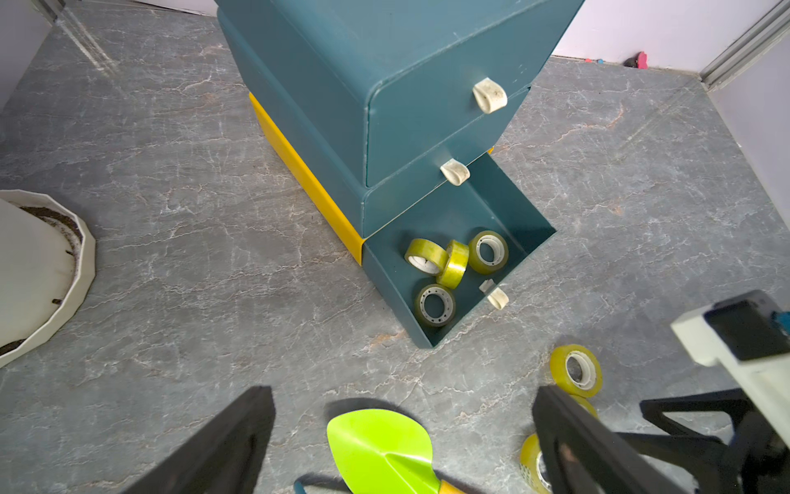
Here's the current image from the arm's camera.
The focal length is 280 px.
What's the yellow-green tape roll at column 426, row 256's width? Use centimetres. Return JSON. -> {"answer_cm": 4.1}
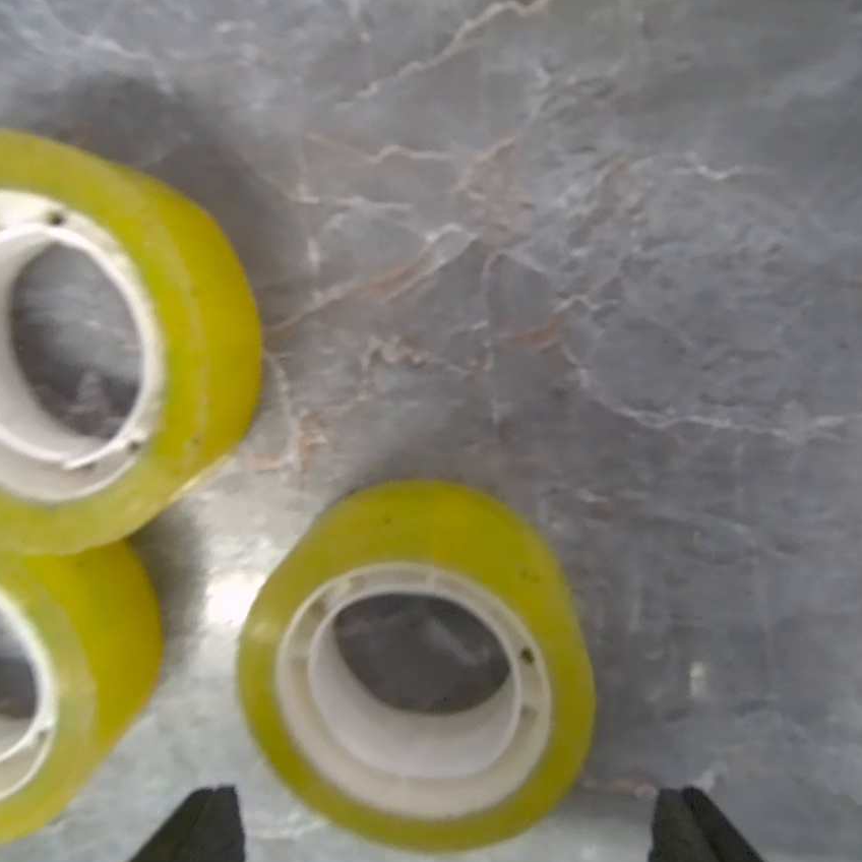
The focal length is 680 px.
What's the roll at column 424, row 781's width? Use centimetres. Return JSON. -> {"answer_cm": 4.7}
